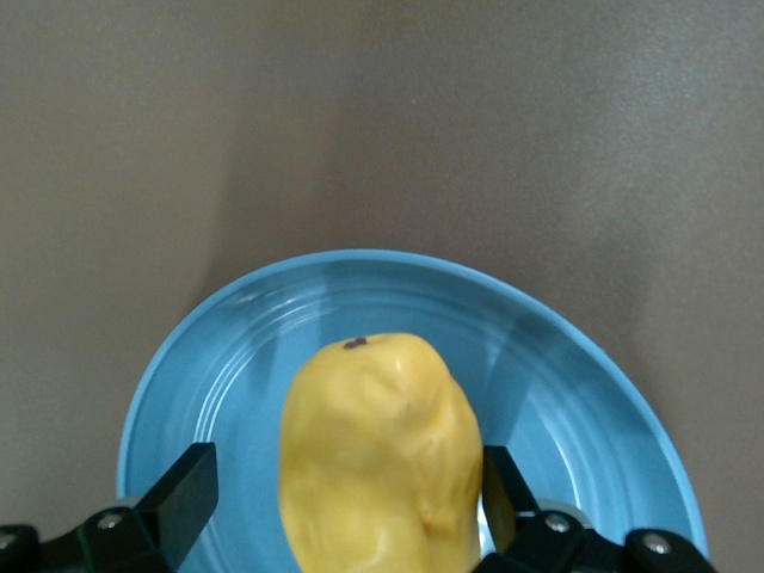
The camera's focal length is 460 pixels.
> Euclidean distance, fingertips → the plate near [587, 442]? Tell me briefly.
78 mm, roughly.
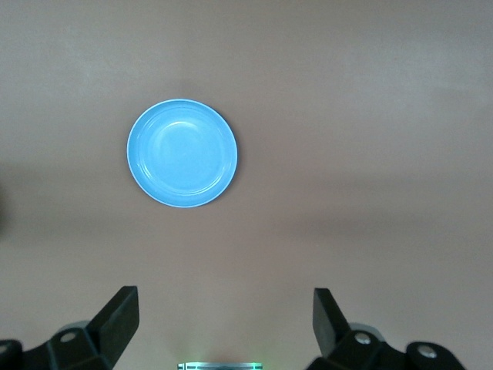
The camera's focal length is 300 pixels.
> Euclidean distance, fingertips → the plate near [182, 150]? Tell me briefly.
423 mm, roughly.
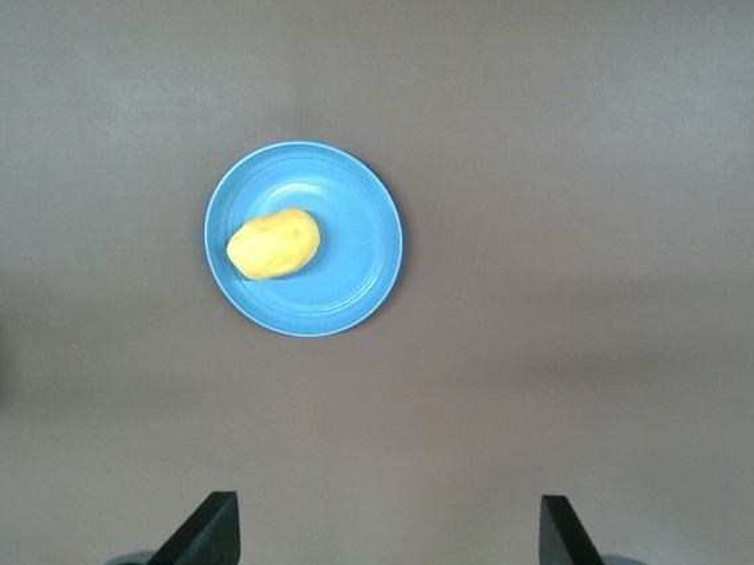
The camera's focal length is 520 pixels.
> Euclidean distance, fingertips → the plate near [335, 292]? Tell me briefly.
409 mm, roughly.
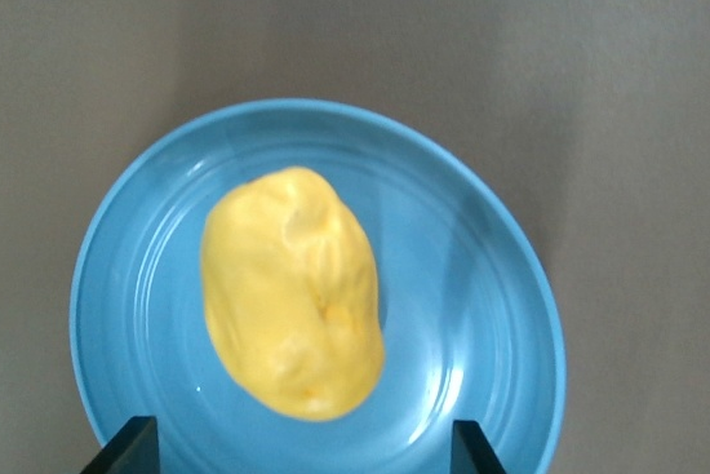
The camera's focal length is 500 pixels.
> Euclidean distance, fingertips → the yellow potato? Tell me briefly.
53 mm, roughly.
